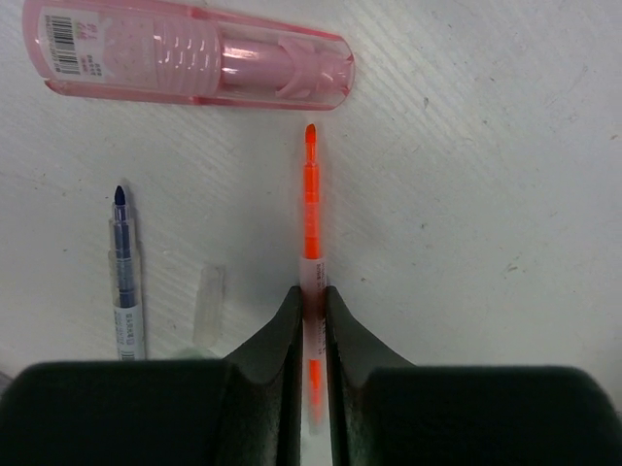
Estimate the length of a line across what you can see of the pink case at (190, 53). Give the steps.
Physical size ~ 8.5 cm
Edge pixels: (24, 43), (355, 63)
Size in pixels = sqrt((355 - 24)**2 + (63 - 43)**2) = 332 px
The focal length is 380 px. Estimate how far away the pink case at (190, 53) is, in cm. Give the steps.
Distance from the camera = focal length * physical size / size in pixels = 380 * 8.5 / 332 = 9.7 cm
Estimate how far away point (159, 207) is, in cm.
13.0
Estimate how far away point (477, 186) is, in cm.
13.4
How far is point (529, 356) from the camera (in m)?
0.175
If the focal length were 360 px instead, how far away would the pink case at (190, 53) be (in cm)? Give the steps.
Distance from the camera = focal length * physical size / size in pixels = 360 * 8.5 / 332 = 9.2 cm
